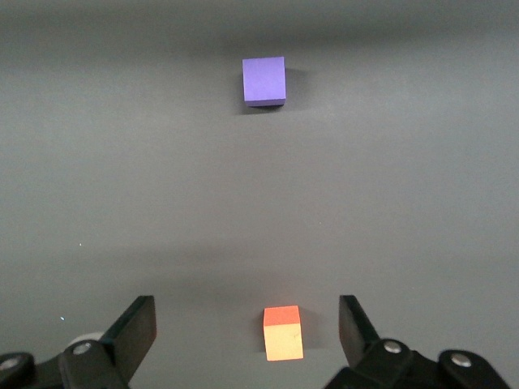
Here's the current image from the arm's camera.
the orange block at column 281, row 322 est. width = 5.8 cm
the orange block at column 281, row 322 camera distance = 52.0 cm
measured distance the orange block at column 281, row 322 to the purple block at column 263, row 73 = 39.4 cm
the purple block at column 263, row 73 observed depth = 45.3 cm
